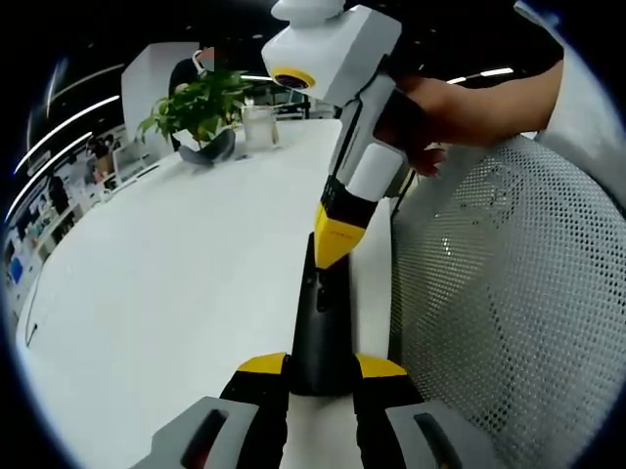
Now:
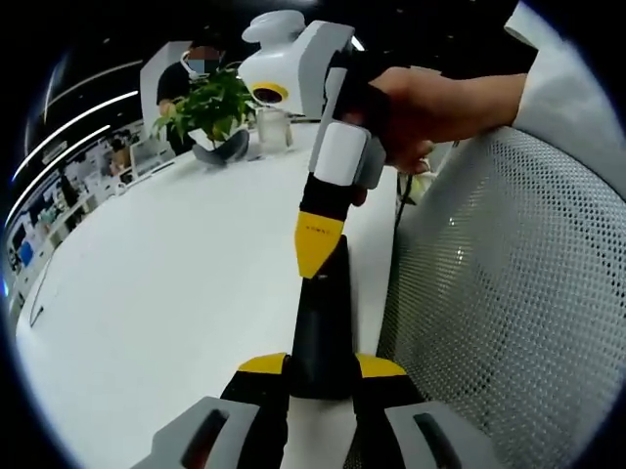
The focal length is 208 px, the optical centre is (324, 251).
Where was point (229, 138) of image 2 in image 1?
[215, 137]
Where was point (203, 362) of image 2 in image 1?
[207, 368]
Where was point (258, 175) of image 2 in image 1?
[246, 174]
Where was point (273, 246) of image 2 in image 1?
[267, 246]
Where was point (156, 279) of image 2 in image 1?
[149, 287]
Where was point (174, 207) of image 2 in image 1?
[163, 211]
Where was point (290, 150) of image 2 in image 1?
[276, 148]
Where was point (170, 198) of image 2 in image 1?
[158, 202]
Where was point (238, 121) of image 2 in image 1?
[223, 120]
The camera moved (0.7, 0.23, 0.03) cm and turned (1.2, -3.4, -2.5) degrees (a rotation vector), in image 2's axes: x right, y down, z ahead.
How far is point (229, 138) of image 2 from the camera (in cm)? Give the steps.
In image 1: (215, 137)
Lens distortion: too large to triangulate
Depth ≈ 50.9 cm
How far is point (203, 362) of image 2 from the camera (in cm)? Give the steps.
In image 1: (207, 368)
Lens distortion: too large to triangulate
Depth ≈ 11.8 cm
